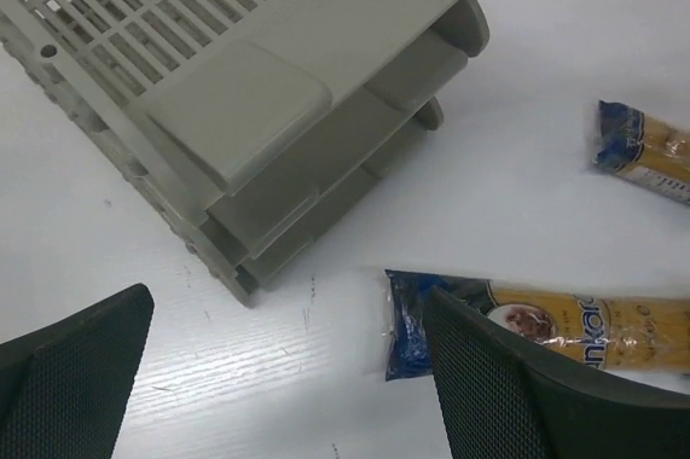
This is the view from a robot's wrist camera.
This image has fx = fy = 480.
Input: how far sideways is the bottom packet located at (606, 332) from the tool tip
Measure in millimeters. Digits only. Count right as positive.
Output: 238
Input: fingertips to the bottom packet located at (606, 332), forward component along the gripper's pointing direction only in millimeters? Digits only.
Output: 94
